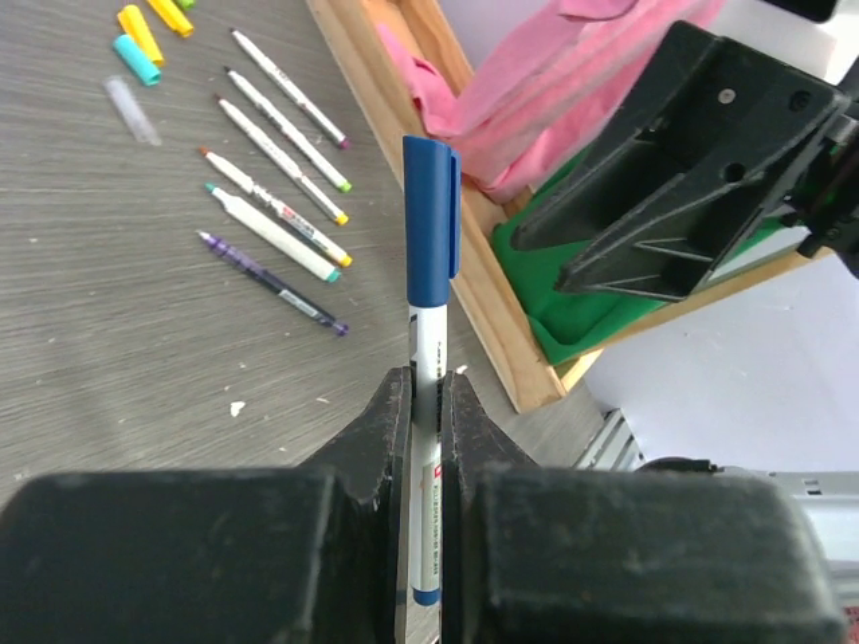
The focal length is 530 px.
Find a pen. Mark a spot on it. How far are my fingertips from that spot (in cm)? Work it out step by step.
Where the fingertips would meet: pixel (422, 384), depth: about 14.9 cm
Pen: pixel (216, 244), depth: about 33.1 cm
Forward = object depth - fingertip depth = 33.1 - 14.9 = 18.2 cm
Right of the fingertips: about -13.3 cm
Down from the fingertips: about -6.7 cm
Total distance = sqrt(forward^2 + right^2 + down^2) = sqrt(18.2^2 + (-13.3)^2 + (-6.7)^2) = 23.5 cm
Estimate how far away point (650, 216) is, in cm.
20.6
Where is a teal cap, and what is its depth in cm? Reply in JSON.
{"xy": [126, 47], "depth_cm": 33.7}
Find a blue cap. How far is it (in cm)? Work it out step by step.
Pixel: (431, 164)
Edges: (431, 140), (431, 306)
Apparent size = 306 - 140 = 166 px
Physical size: about 4.0 cm
Depth = focal length * physical size / apparent size = 530 * 4.0 / 166 = 12.8 cm
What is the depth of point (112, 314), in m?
0.270
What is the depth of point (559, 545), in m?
0.032
